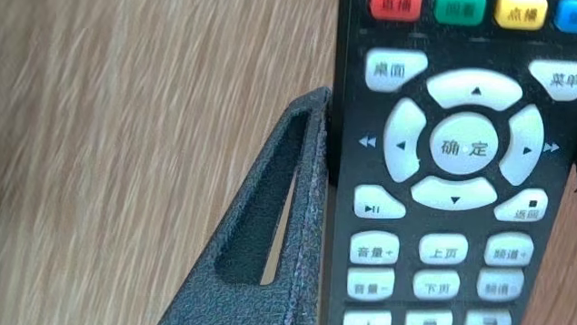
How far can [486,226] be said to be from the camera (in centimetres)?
11.9

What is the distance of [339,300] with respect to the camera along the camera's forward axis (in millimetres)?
128

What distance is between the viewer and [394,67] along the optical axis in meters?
0.107

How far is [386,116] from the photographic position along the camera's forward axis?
4.36 inches

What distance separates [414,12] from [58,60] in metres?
0.115

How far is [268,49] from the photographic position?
169 mm

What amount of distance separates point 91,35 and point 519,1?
0.401 ft

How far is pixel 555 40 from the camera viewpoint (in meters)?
0.101

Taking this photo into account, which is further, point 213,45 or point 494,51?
point 213,45

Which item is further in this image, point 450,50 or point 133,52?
point 133,52

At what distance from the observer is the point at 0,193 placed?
0.639 feet

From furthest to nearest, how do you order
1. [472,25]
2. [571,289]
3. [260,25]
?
1. [571,289]
2. [260,25]
3. [472,25]

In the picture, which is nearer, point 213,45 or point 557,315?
point 213,45

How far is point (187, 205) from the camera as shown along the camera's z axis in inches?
7.37

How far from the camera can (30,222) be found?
196 millimetres

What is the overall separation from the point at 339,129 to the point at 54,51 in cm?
10.2

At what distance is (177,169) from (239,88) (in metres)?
0.031

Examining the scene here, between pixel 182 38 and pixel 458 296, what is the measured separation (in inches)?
4.04

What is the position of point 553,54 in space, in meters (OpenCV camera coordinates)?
(0.049, -0.020, 0.102)

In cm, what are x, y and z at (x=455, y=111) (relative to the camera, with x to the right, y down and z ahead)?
(3.2, -1.0, 10.8)

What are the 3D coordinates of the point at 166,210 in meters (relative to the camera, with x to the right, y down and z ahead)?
(-0.035, 0.014, 0.189)

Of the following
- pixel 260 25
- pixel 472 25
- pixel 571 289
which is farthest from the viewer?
pixel 571 289
